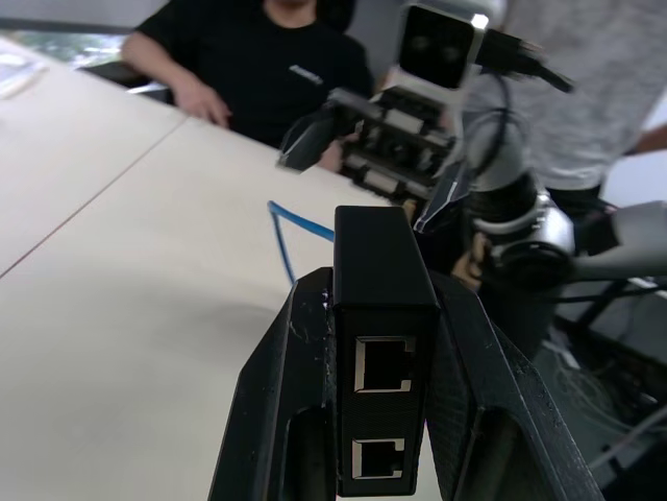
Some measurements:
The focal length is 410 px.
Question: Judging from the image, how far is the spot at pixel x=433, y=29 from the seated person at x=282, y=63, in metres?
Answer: Best guess: 0.866 metres.

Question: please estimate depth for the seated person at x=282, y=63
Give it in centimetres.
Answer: Around 98.4 centimetres.

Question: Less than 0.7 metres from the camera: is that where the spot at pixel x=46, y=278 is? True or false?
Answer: True.

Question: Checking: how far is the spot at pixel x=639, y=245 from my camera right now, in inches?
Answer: I'd say 13.3 inches.

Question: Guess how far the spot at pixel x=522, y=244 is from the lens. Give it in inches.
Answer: Roughly 14.0 inches.

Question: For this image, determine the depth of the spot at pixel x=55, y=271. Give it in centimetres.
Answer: That's 30.3 centimetres.

